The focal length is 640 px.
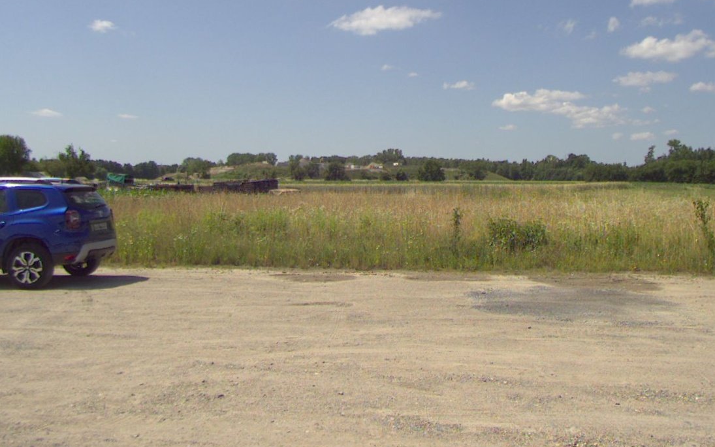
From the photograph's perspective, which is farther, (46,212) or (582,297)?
(46,212)

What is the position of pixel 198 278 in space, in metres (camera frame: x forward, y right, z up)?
(10.36, -2.55, -0.84)

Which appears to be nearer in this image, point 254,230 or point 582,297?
point 582,297

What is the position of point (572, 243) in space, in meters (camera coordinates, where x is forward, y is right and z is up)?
(13.16, 4.41, -0.38)

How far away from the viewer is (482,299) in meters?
8.98

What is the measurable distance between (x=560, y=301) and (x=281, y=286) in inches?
157

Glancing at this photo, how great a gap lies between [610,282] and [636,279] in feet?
2.74

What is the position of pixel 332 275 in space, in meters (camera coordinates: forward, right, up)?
(10.96, -0.43, -0.84)

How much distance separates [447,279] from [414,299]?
5.98 feet

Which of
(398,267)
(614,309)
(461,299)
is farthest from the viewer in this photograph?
(398,267)

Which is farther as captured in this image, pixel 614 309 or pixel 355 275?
pixel 355 275

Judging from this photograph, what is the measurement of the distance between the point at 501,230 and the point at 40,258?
8.66 meters

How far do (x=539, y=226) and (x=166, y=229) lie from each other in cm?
793

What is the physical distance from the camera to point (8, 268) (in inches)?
394

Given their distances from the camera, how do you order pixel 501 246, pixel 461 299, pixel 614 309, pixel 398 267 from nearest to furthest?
pixel 614 309
pixel 461 299
pixel 398 267
pixel 501 246

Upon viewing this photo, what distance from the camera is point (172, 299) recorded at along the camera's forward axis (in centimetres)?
848

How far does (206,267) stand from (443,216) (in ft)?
19.7

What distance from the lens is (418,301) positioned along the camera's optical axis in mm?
8700

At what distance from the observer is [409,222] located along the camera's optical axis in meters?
13.6

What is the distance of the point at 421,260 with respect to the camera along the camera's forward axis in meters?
12.6

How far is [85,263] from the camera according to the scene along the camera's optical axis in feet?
38.0

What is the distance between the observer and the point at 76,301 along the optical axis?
819 cm

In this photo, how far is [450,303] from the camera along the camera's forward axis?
28.3ft
